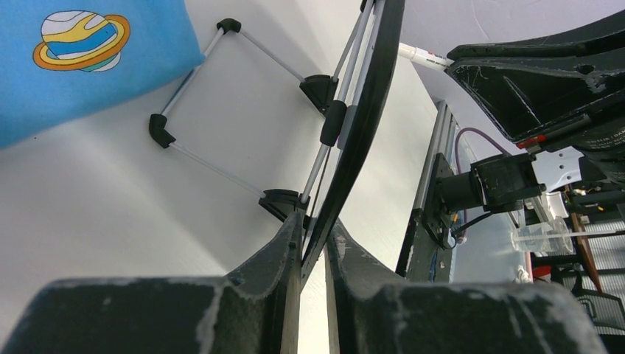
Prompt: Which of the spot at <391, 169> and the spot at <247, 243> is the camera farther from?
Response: spot at <391, 169>

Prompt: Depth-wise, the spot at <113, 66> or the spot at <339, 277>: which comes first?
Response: spot at <339, 277>

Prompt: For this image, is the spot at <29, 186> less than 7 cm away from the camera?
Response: nope

